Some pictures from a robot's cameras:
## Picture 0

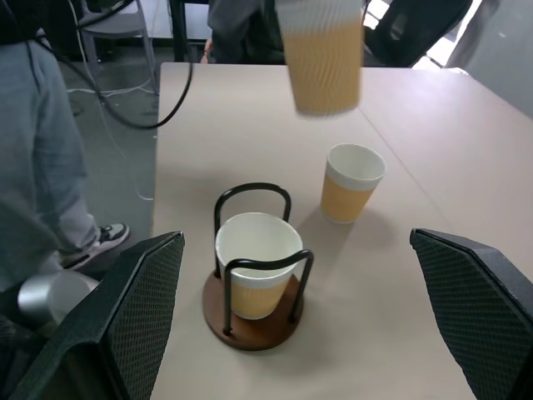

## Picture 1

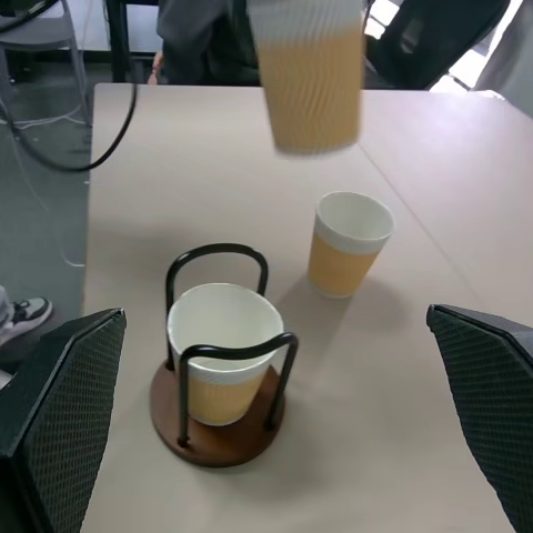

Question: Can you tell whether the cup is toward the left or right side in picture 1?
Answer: Right

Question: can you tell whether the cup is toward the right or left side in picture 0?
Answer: Right

